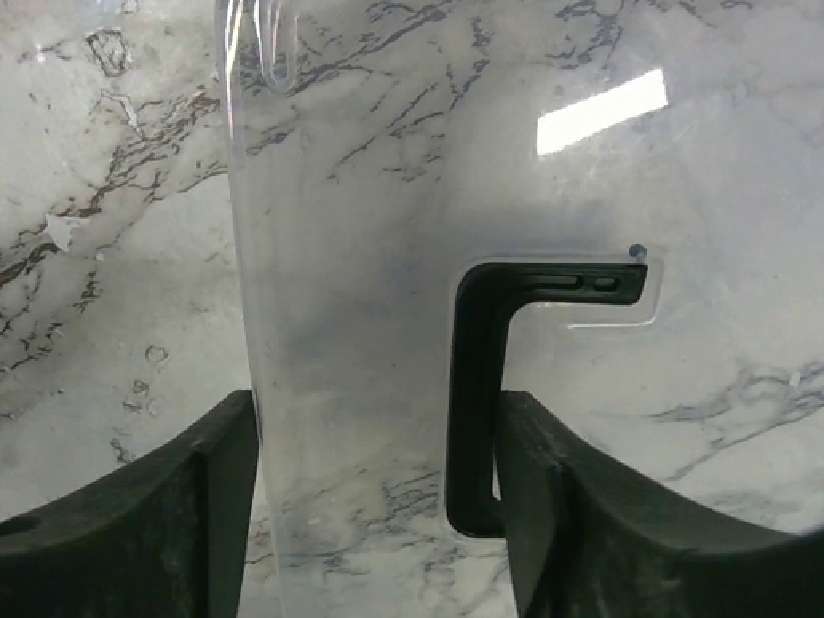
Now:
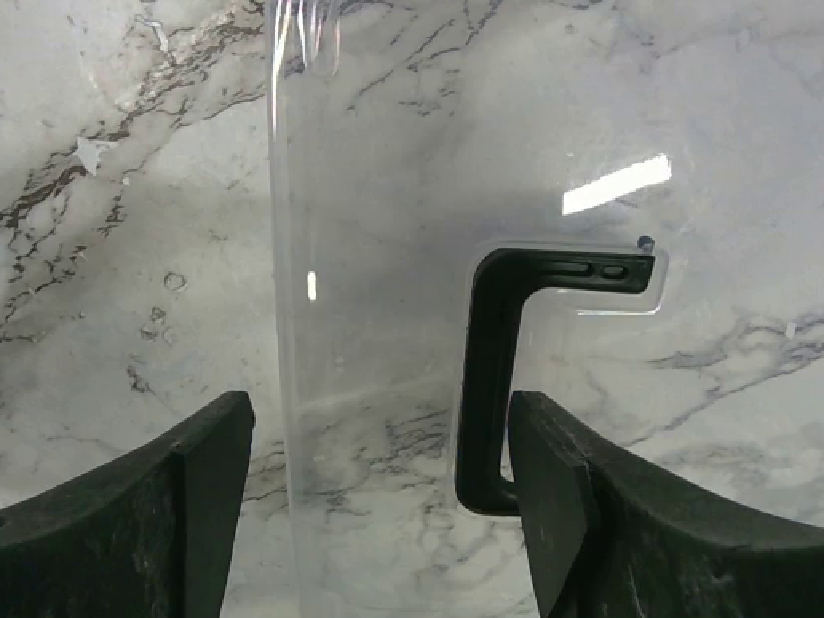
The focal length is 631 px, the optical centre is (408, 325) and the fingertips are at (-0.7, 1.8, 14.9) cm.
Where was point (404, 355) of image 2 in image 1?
[397, 417]
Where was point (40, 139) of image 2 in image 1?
[8, 218]
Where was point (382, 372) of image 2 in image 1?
[376, 436]
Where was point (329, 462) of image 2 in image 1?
[325, 524]
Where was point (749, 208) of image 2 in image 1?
[750, 260]
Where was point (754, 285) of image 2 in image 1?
[756, 334]
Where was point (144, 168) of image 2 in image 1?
[118, 243]
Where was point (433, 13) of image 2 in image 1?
[415, 78]
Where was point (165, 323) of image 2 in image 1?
[148, 395]
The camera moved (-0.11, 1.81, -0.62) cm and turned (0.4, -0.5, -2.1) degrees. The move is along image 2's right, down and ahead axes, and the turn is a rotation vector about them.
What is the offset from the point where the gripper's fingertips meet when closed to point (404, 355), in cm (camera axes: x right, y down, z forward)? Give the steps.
Match in image 1: (397, 417)
Lens distortion: small
With the camera's turn undone = (397, 417) rotated by (-0.4, 0.5, 2.1) degrees = (399, 421)
Shift in y = 421 − 355 = 66 px
Pixels from centre = 421 − 325 = 96 px
Depth = (focal length × move down − pixels from centre × move ahead) ÷ shift = (631 × 1.81 − 96 × (-0.62)) ÷ 66 = (1142.11 − (-59.52)) ÷ 66 = 1201.63 ÷ 66 = 18.2 cm
Right of the camera = (x − centre x) × depth ÷ focal length = (404 − 408) × 18.2 ÷ 631 = -0.1 cm
Down from the camera = (y − centre y) × depth ÷ focal length = (355 − 325) × 18.2 ÷ 631 = 0.9 cm
From the fingertips = (right, down, depth) − fingertips = (-0.1, 0.9, 18.2) − (-0.7, 1.8, 14.9) = (0.6, -0.9, 3.3) cm
Would closing now pinch that exact spot? no
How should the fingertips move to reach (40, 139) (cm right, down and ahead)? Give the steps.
Match in image 1: (8, 218)
Lens distortion: small
With the camera's turn undone = (8, 218) rotated by (-0.4, 0.5, 2.1) degrees = (20, 209)
Shift in y = 209 − 139 = 70 px
Pixels from centre = 209 − 325 = -116 px
Depth = (focal length × move down − pixels from centre × move ahead) ÷ shift = (631 × 1.81 − (-116) × (-0.62)) ÷ 70 = (1142.11 − 71.92) ÷ 70 = 1070.19 ÷ 70 = 15.3 cm
Right of the camera = (x − centre x) × depth ÷ focal length = (40 − 408) × 15.3 ÷ 631 = -8.9 cm
Down from the camera = (y − centre y) × depth ÷ focal length = (139 − 325) × 15.3 ÷ 631 = -4.5 cm
From the fingertips = (right, down, depth) − fingertips = (-8.9, -4.5, 15.3) − (-0.7, 1.8, 14.9) = (-8.2, -6.3, 0.4) cm
Would closing now pinch that exact spot? no
